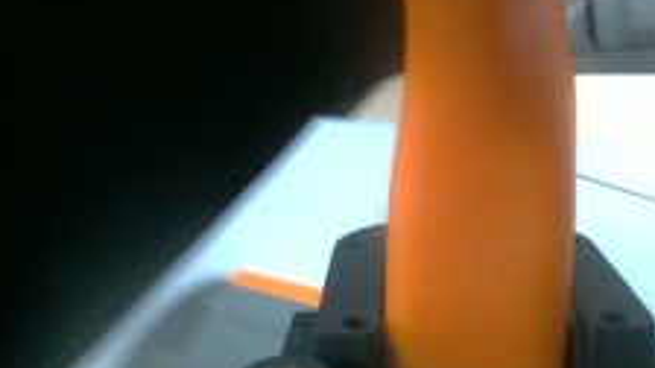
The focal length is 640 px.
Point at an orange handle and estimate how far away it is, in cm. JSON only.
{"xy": [481, 217], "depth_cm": 7.6}
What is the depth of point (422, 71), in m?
0.076
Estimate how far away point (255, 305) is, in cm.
41.5
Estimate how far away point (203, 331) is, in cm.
42.2
